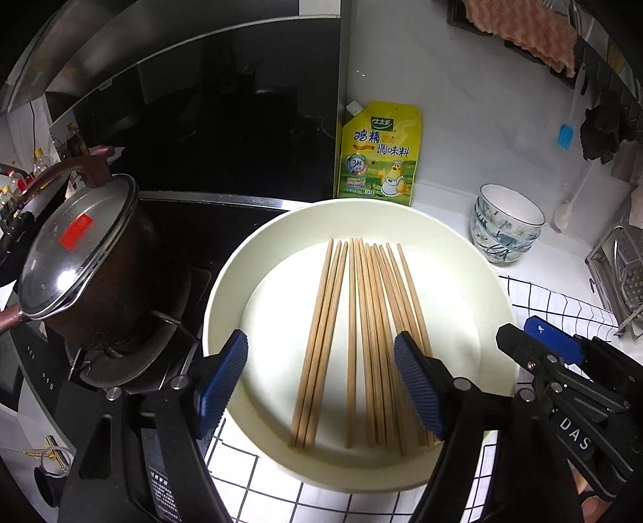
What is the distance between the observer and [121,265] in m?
0.159

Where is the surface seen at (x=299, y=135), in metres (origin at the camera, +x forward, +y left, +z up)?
(0.297, 0.029, 0.181)

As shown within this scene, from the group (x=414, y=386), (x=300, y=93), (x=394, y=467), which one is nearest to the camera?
(x=414, y=386)

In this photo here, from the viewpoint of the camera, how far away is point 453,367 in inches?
8.42

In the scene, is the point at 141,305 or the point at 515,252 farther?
the point at 515,252

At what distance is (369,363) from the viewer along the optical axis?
0.711 feet

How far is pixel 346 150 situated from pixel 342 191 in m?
0.072

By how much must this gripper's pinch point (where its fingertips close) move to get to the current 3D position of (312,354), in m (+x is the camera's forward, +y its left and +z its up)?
(0.092, 0.008, -0.045)

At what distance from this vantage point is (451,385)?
0.070 meters

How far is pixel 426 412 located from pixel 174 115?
45.9 cm

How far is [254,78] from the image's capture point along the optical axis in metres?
0.236

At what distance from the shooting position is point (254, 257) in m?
0.250

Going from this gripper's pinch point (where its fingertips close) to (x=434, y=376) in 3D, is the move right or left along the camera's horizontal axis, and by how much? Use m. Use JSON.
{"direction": "right", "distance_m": 0.042}

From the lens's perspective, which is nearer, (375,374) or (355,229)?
(375,374)

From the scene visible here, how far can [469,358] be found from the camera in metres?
0.218

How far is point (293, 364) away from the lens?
0.714 feet

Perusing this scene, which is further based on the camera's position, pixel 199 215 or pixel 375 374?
pixel 199 215

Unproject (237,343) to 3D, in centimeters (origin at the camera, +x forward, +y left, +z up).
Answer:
(10.1, 3.7, -3.2)

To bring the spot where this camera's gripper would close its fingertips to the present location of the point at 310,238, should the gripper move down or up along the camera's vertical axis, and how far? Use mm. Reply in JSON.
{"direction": "up", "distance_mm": 73}

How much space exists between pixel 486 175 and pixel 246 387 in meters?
0.471

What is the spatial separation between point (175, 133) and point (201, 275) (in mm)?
253

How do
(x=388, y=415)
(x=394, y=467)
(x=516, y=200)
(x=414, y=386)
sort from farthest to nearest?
(x=516, y=200), (x=388, y=415), (x=394, y=467), (x=414, y=386)

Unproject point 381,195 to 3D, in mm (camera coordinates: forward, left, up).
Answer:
(384, -99, 122)

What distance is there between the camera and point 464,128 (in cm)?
29.3

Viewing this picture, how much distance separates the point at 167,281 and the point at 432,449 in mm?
319

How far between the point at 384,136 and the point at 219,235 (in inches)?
11.79

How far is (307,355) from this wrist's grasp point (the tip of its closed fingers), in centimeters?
10.3
